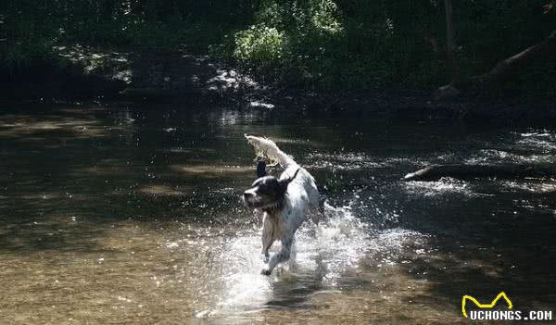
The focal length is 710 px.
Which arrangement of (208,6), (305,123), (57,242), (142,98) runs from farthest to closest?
(208,6) > (142,98) > (305,123) > (57,242)

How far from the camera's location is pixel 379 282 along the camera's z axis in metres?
6.93

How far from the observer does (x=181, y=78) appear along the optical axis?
23.2 metres

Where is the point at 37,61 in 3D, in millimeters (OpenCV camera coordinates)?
(-8112, -3407, 24109)

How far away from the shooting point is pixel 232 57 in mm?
23938

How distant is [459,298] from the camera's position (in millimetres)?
6512

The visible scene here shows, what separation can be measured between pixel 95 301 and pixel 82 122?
12.6 meters

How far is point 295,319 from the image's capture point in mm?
6008

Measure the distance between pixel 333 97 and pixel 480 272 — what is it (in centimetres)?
1453

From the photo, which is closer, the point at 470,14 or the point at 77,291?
the point at 77,291

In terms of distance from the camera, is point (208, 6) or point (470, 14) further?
point (208, 6)

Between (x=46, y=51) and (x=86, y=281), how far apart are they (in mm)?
19109

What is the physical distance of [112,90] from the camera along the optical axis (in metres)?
23.2

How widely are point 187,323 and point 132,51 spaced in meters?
20.8

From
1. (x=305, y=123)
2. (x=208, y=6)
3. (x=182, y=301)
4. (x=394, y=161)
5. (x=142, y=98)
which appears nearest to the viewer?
(x=182, y=301)

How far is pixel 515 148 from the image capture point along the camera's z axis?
49.0 feet

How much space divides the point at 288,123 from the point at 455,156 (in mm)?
5662

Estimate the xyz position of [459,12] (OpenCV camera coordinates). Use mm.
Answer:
(6349, -5261, 25047)

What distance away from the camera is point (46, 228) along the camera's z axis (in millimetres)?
8703

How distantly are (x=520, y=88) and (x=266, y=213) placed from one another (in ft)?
50.1

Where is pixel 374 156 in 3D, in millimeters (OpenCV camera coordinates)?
(1916, -128, 14141)

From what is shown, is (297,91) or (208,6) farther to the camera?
(208,6)

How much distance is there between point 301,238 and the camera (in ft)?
28.3
